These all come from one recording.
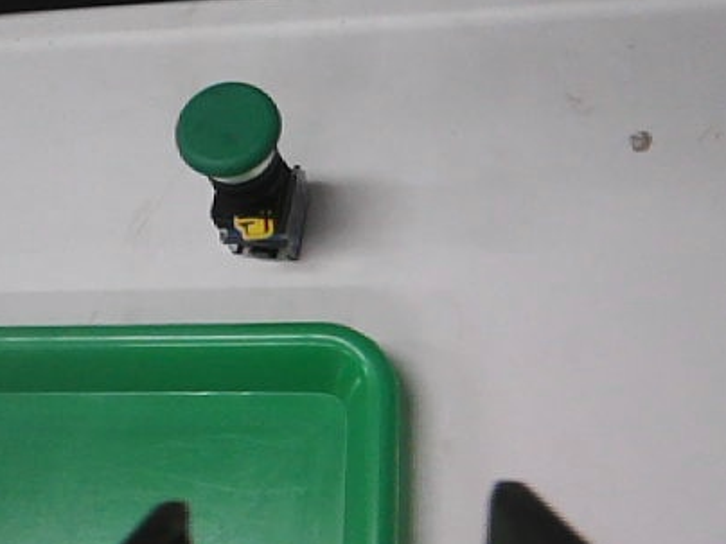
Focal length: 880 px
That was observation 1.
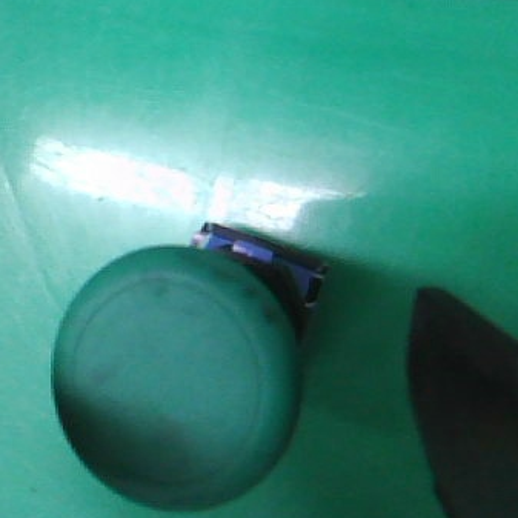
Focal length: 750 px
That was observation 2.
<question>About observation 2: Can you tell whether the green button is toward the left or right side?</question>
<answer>left</answer>
